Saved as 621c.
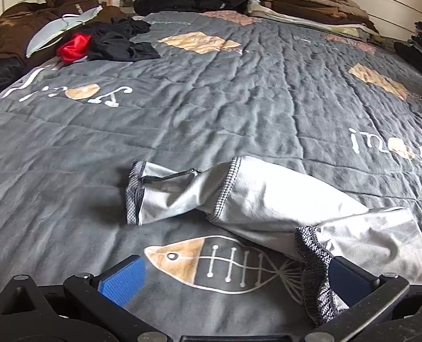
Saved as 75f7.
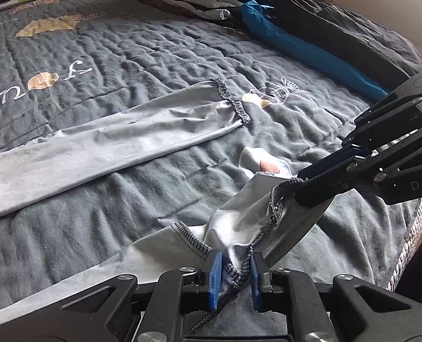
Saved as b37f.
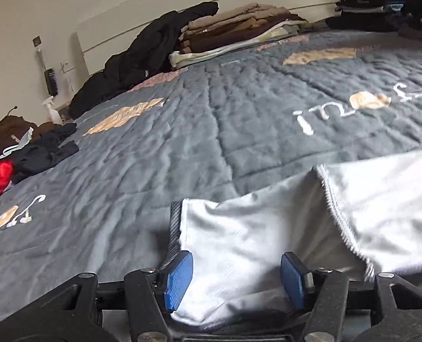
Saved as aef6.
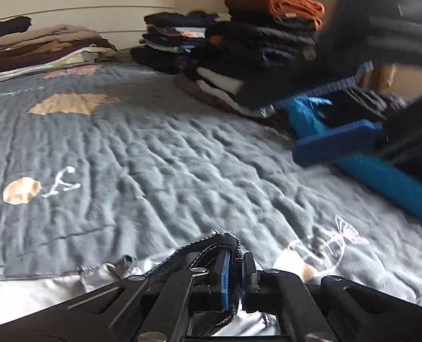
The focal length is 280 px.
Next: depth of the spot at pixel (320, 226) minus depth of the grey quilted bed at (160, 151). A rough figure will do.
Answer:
about -14 centimeters
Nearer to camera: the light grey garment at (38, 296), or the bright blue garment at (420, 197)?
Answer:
the light grey garment
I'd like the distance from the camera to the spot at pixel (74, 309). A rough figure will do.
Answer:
about 7 centimeters
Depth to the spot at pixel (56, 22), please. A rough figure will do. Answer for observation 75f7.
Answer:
about 66 centimeters
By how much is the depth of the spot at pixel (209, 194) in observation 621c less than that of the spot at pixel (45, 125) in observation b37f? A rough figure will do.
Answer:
77 centimeters
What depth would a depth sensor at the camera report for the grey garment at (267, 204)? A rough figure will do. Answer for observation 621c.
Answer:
about 23 centimeters
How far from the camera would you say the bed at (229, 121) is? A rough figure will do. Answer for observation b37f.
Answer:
about 39 centimeters
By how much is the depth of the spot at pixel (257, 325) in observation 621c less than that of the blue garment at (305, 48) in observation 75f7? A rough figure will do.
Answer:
35 centimeters
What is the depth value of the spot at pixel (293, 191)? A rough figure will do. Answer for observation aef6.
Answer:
about 36 centimeters
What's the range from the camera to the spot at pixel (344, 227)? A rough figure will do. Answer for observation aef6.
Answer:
about 31 centimeters
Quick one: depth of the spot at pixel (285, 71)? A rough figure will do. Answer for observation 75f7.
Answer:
about 49 centimeters
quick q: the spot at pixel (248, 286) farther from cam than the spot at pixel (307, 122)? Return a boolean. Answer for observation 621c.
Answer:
false
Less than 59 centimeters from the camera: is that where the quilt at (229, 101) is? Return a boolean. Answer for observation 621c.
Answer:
true
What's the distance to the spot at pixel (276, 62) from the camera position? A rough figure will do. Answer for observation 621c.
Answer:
about 67 centimeters
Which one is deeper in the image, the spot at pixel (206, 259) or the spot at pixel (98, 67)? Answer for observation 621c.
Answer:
the spot at pixel (98, 67)
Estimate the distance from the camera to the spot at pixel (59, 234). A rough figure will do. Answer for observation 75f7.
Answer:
about 21 centimeters
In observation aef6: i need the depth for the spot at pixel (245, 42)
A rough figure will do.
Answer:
about 60 centimeters
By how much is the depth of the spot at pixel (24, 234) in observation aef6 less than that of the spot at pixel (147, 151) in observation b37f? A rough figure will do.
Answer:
12 centimeters
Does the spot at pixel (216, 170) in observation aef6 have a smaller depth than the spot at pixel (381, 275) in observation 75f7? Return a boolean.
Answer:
false
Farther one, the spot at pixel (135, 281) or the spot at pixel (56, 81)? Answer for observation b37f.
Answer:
the spot at pixel (56, 81)
